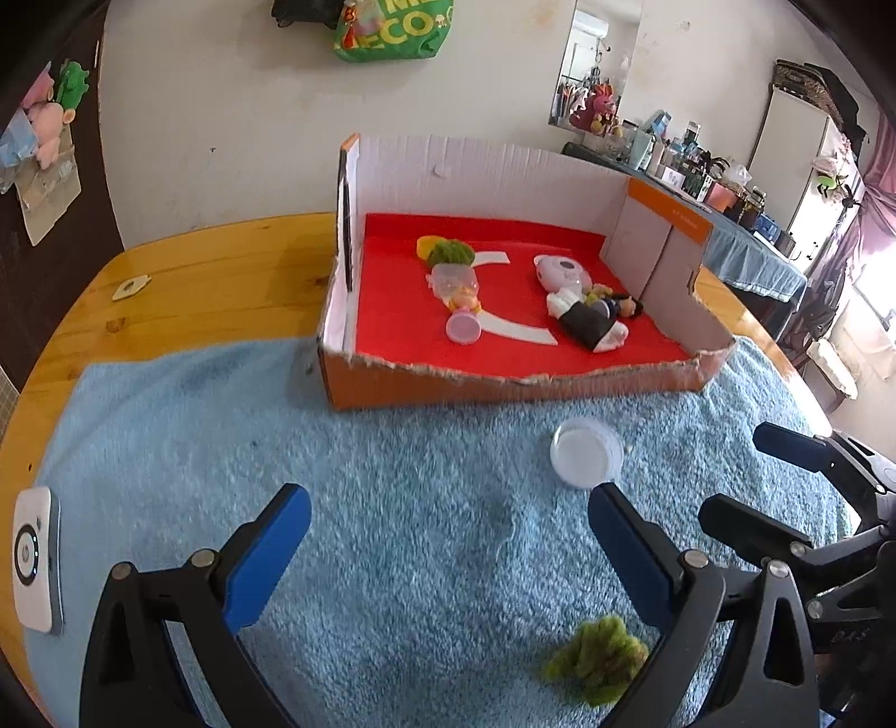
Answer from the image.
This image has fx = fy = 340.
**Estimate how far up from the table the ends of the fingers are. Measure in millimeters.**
28

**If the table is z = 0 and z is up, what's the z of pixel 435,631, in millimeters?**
0

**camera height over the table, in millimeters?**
150

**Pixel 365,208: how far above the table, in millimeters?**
36

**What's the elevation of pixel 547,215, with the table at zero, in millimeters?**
34

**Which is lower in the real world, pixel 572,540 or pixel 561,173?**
pixel 572,540

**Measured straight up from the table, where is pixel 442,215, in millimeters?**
26

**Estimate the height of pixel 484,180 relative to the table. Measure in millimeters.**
64

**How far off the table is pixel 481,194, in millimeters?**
49

